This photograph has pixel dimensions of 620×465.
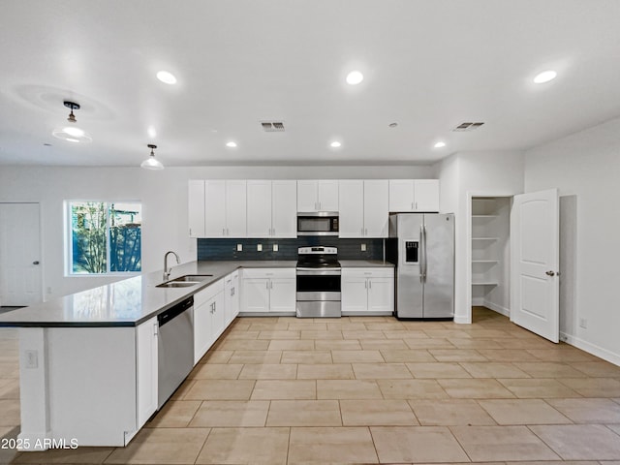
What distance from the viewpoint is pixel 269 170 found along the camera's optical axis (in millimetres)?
5293

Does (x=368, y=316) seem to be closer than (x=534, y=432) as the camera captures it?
No

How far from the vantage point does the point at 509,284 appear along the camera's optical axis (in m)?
4.79

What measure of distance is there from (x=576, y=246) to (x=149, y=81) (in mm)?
4999

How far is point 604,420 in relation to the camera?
2.18 m

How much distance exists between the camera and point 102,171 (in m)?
5.35

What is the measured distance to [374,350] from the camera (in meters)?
3.45

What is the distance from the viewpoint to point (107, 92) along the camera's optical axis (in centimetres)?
249

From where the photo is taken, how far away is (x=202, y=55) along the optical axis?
1.96 m

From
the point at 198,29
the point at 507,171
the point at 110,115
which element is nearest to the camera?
the point at 198,29

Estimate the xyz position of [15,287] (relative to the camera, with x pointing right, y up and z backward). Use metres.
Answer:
(-5.48, -1.02, -5.27)

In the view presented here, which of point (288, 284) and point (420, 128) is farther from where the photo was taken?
point (288, 284)

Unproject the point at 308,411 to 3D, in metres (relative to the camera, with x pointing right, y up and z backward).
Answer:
(-0.01, -1.45, -2.30)

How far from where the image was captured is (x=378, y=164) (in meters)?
5.22

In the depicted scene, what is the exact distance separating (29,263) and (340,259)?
5802 mm

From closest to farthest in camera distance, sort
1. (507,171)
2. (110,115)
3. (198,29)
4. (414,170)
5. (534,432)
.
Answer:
(198,29) → (534,432) → (110,115) → (507,171) → (414,170)

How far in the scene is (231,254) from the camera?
17.3 ft

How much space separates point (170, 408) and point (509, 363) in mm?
3423

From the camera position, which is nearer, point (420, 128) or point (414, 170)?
point (420, 128)

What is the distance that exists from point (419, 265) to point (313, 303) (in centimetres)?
182

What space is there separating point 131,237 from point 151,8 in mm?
4850

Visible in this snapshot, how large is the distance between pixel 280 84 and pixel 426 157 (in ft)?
10.6

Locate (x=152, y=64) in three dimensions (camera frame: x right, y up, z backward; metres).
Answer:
(-1.15, 1.22, -2.07)
